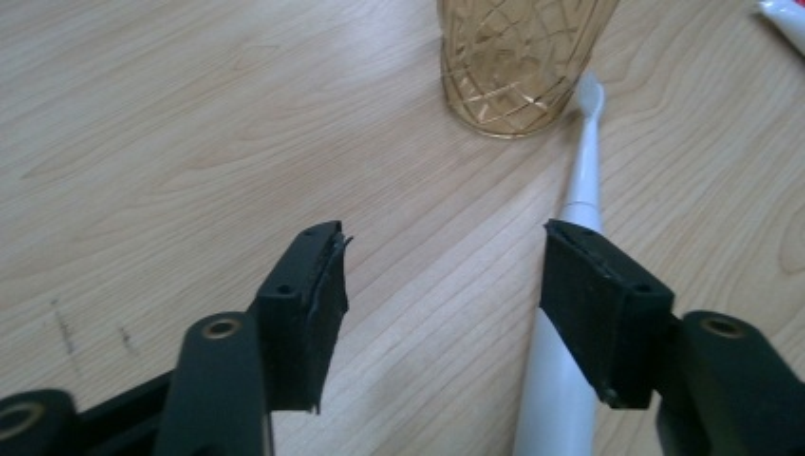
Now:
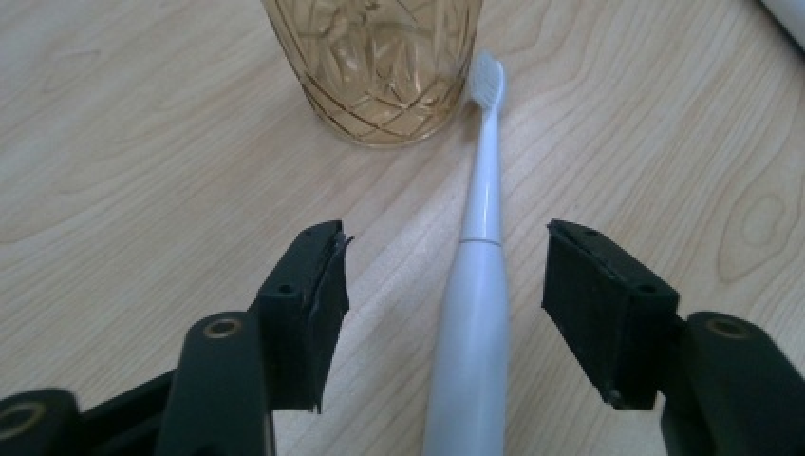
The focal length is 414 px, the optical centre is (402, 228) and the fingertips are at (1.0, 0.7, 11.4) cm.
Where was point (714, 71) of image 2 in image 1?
[775, 114]
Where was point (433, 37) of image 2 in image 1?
[566, 46]
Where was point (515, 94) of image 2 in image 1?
[608, 111]
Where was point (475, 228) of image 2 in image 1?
[579, 196]
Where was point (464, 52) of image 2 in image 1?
[580, 68]
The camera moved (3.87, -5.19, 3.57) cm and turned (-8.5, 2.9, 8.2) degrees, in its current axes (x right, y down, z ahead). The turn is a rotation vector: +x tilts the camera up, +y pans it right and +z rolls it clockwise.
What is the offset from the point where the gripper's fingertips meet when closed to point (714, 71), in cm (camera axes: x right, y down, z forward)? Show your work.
Same point in image 1: (775, 114)
Lens distortion: small
With the camera's turn undone = (775, 114) rotated by (8.5, -2.9, -8.2) degrees = (736, -2)
Shift in y = -2 - 71 = -73 px
Pixels from centre = -2 - 228 = -230 px
Depth = (focal length · move down - pixels from centre · move ahead) / shift = (414 · (-5.19) - (-230) · 3.57) / (-73) = (-2148.66 - (-821.1)) / (-73) = -1327.56 / (-73) = 18.2 cm
Right of the camera ≈ 13.9 cm
Down from the camera ≈ -7.0 cm
From the fingertips = (right, down, depth) - fingertips = (13.9, -7.0, 18.2) - (1.0, 0.7, 11.4) = (12.9, -7.7, 6.8) cm
Would closing now pinch that exact spot? no
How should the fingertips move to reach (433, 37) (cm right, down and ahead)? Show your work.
Same point in image 1: (566, 46)
Lens distortion: small
With the camera's turn undone = (566, 46) rotated by (8.5, -2.9, -8.2) degrees = (521, -51)
Shift in x = 521 - 433 = 88 px
Pixels from centre = 521 - 402 = 119 px
Depth = (focal length · move right - pixels from centre · move ahead) / shift = (414 · 3.87 - 119 · 3.57) / 88 = (1602.18 - 424.83) / 88 = 1177.35 / 88 = 13.4 cm
Right of the camera = (x - centre x) · depth / focal length = (433 - 402) · 13.4 / 414 = 1.0 cm
Down from the camera = (y - centre y) · depth / focal length = (37 - 228) · 13.4 / 414 = -6.2 cm
From the fingertips = (right, down, depth) - fingertips = (1.0, -6.2, 13.4) - (1.0, 0.7, 11.4) = (0.0, -6.9, 2.0) cm
Would closing now pinch that exact spot? no
